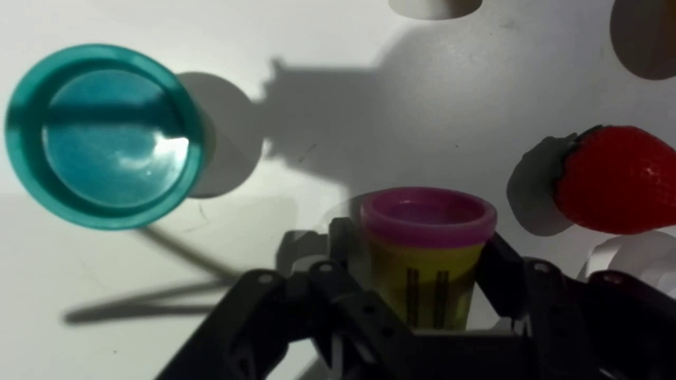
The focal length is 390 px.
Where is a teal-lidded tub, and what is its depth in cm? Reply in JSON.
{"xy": [106, 137], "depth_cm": 11.4}
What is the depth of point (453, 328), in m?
0.145
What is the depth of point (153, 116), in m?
0.114
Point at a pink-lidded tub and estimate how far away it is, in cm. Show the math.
Pixel: (427, 264)
Edges: (367, 248), (475, 266)
Span in pixels = √((475 - 367)² + (266 - 248)²) = 109 px
Real span ≈ 3.9 cm
Depth = focal length · real span / span in pixels = 390 · 3.9 / 109 = 14.0 cm
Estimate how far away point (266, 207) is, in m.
0.171
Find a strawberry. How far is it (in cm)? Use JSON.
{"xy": [618, 180], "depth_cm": 14.7}
